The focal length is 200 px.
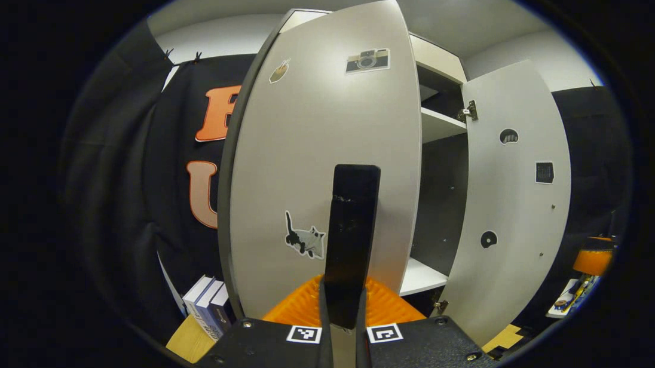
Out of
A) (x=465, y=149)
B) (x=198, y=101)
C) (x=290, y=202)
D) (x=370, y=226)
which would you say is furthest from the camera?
(x=198, y=101)

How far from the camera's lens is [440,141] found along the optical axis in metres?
0.24

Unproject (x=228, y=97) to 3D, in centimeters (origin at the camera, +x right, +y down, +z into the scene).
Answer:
(-22.5, -21.8, 34.5)

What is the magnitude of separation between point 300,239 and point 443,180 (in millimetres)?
223

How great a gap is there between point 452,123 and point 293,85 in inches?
6.83

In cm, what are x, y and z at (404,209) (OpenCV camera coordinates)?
(4.3, 1.7, 10.0)

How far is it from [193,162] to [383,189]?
398mm

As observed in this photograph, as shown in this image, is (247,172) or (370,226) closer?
(370,226)

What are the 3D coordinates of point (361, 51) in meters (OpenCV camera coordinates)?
(0.025, -0.120, 0.115)

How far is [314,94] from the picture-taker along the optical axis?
0.12m

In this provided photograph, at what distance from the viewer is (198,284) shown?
170 mm

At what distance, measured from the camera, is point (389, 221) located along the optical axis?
10.4 centimetres

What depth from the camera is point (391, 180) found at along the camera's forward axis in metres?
0.10

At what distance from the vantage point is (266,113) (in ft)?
0.42

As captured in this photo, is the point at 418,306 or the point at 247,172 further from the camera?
the point at 418,306

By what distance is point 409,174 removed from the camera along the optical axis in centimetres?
10.0

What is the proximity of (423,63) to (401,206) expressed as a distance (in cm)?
20.2

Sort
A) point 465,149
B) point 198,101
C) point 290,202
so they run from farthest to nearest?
point 198,101 > point 465,149 > point 290,202

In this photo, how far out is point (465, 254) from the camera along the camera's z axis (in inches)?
6.87

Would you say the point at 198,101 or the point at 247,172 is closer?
the point at 247,172

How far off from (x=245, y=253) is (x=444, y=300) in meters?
0.26

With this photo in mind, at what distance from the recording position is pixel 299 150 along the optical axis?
122 millimetres

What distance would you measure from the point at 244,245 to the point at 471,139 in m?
0.27
